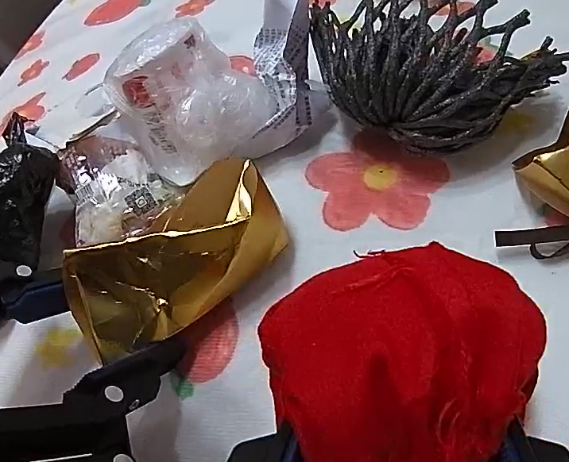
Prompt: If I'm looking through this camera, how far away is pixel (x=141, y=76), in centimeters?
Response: 21.5 cm

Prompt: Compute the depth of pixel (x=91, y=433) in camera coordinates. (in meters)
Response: 0.139 m

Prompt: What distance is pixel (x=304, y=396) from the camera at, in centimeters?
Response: 9.9 cm

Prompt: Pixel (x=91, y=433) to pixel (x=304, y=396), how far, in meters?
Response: 0.083 m

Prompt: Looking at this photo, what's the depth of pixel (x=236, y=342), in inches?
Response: 7.9 in

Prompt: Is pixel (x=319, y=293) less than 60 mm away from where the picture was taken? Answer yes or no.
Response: No

